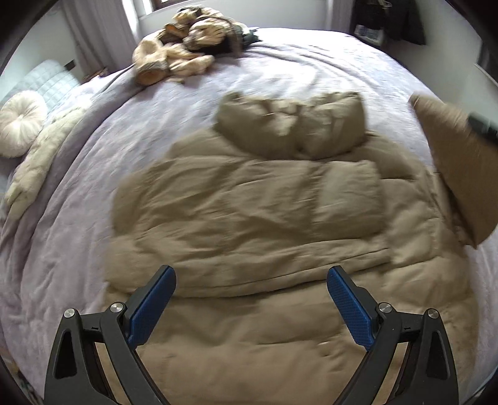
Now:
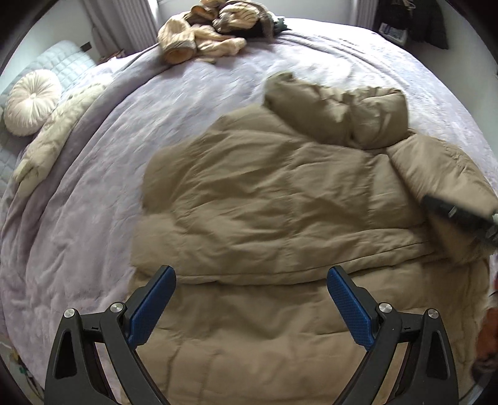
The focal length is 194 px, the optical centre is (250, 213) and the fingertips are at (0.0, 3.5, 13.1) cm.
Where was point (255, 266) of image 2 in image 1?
[194, 281]
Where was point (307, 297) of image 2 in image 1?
[245, 309]
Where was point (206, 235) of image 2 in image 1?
[155, 254]
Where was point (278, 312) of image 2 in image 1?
[221, 321]
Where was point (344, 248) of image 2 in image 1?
[280, 263]
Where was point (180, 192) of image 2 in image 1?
[138, 216]
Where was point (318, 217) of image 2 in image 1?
[254, 234]
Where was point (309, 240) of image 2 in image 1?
[244, 256]
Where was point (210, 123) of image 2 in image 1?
[167, 149]
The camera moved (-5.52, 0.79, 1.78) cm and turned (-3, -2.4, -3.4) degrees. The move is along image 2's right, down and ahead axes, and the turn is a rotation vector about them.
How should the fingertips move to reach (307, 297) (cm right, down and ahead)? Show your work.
Match in image 1: (245, 309)
Lens distortion: too large to triangulate
Depth ≈ 16.5 cm
Right of the camera ≈ 5.3 cm
Down from the camera ≈ 7.9 cm
From the fingertips = (right, down, depth) - fingertips = (5.3, 7.9, 16.5) - (0.0, 3.5, 13.1) = (5.3, 4.4, 3.4) cm
Is that point where the fingertips would close? no
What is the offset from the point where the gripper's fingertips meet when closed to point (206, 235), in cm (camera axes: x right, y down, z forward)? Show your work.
Match in image 1: (155, 254)
Lens distortion: too large to triangulate
Depth ≈ 17.5 cm
Right of the camera ≈ -4.1 cm
Down from the camera ≈ 2.1 cm
From the fingertips = (right, down, depth) - fingertips = (-4.1, 2.1, 17.5) - (0.0, 3.5, 13.1) = (-4.1, -1.4, 4.4) cm
Is that point where the fingertips would close? no
